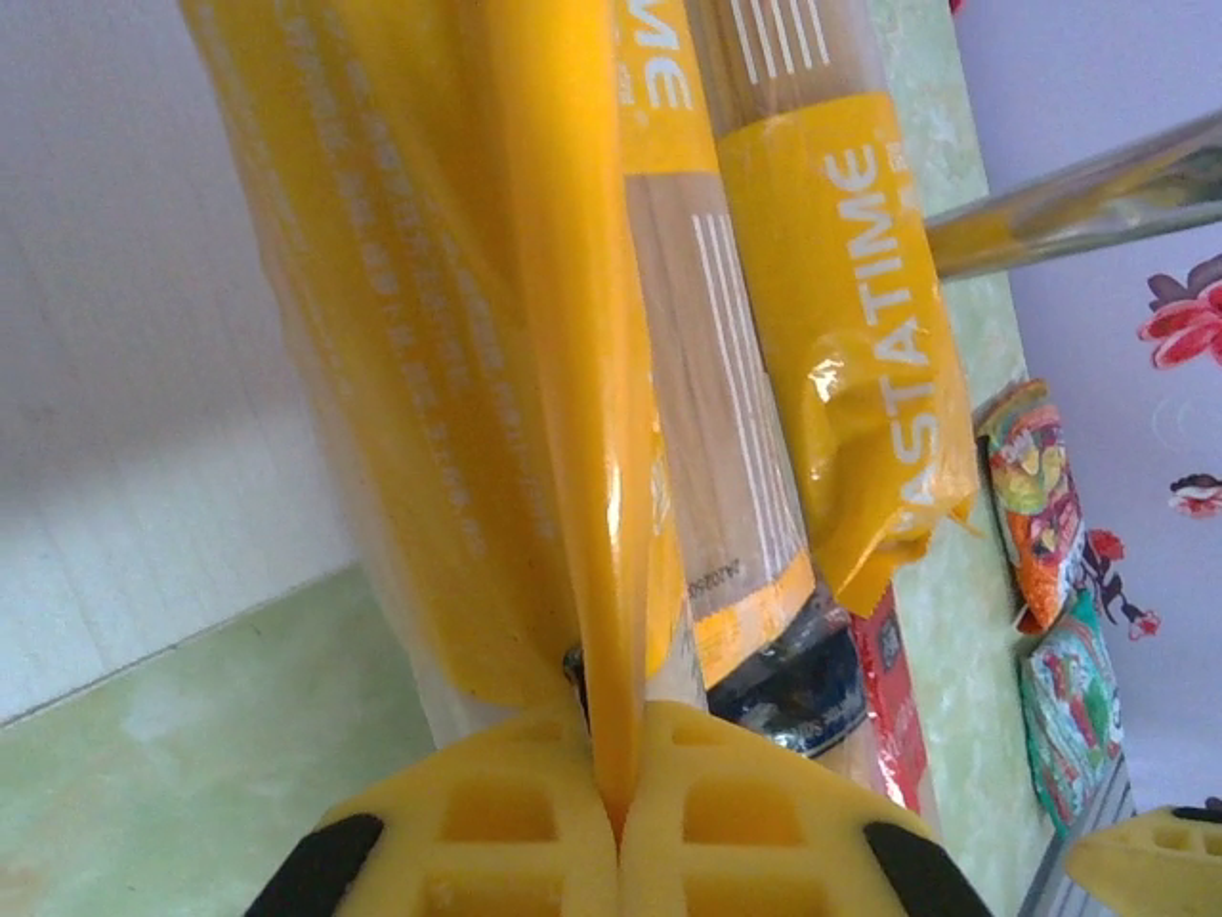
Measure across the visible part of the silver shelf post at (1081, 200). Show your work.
Physical span ≈ 3.0 cm
Opposite edges: (1069, 166), (1099, 246)
Span in pixels = √((1099 - 1069)² + (246 - 166)²) = 85 px
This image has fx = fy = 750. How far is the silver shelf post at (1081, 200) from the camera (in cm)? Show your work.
Distance = focal length × physical span / span in pixels = 750 × 3.0 / 85 = 26.5 cm
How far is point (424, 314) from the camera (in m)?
0.10
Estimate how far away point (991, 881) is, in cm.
47.9
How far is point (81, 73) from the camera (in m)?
0.18
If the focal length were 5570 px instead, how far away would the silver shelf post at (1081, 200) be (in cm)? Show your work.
Distance = focal length × physical span / span in pixels = 5570 × 3.0 / 85 = 196.6 cm
